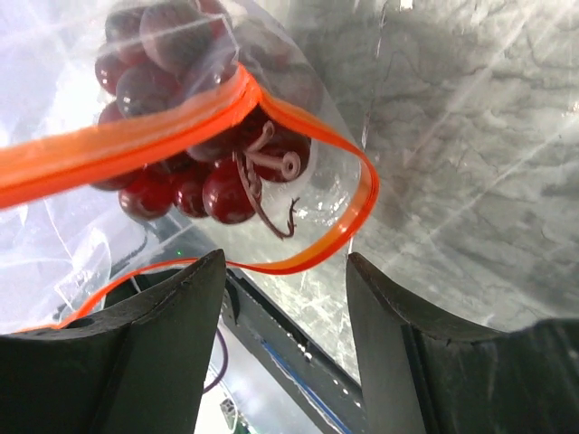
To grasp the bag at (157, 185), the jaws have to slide left.
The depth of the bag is 143 millimetres.
